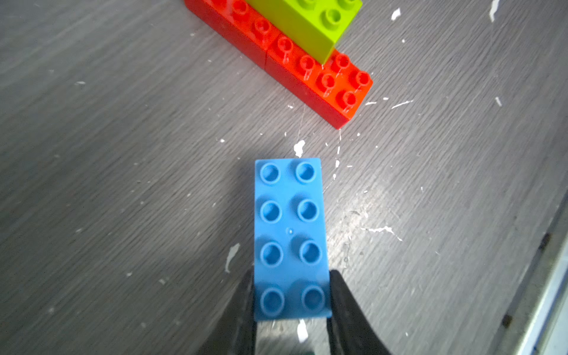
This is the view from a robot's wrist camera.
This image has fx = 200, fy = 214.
Query: What depth would a depth sensor at the camera report for the spot at pixel [342, 90], in inches?
Result: 4.9 inches
Query: What depth would a depth sensor at the camera report for the spot at pixel [416, 191], in inches?
Result: 5.8 inches
Query: What depth would a depth sensor at the camera report for the spot at pixel [140, 225], in inches?
Result: 4.4 inches
Query: What depth would a depth sensor at the camera report for the spot at pixel [249, 259], in inches?
Result: 4.7 inches
Query: What depth would a depth sensor at the camera report for the spot at pixel [147, 235], in inches?
Result: 4.4 inches
